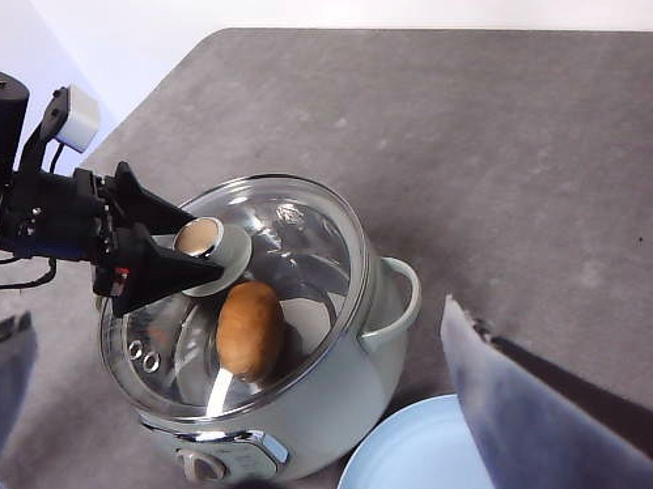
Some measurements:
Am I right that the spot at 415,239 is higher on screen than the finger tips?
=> Yes
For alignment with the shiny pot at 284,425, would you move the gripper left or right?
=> right
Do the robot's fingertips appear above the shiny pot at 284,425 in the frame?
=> Yes
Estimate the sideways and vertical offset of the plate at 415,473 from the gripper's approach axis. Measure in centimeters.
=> right 13.2, down 28.0
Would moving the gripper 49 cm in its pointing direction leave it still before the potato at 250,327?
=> No
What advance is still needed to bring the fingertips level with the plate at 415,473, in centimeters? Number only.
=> 23.7
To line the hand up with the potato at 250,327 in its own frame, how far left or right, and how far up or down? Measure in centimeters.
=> right 0.6, down 19.0
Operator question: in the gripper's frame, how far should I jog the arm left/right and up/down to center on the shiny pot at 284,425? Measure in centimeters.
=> right 2.9, down 22.1
